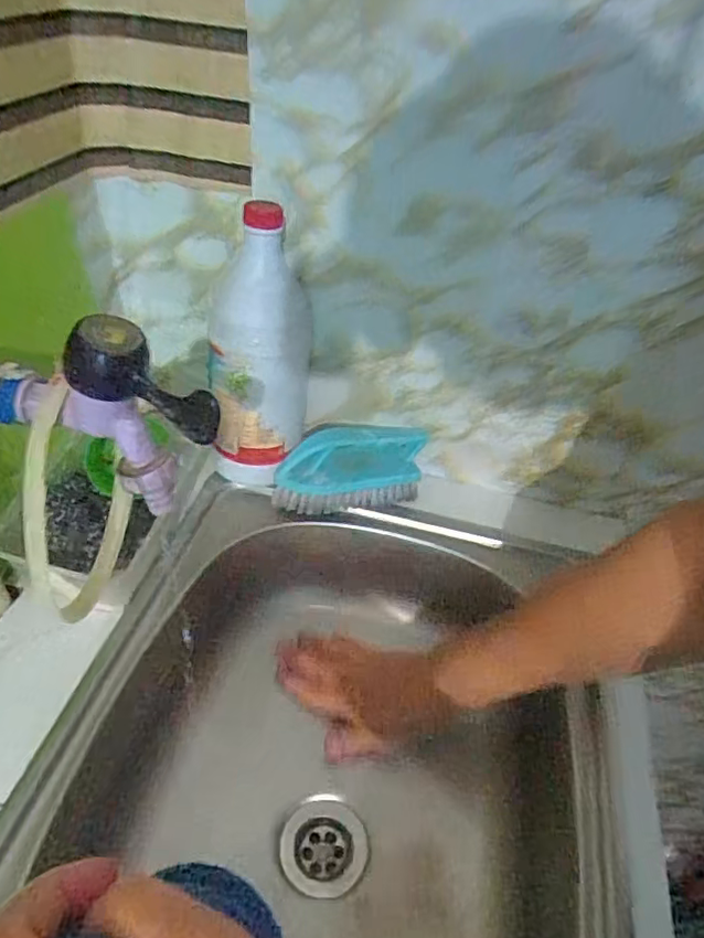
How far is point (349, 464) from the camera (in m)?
0.567
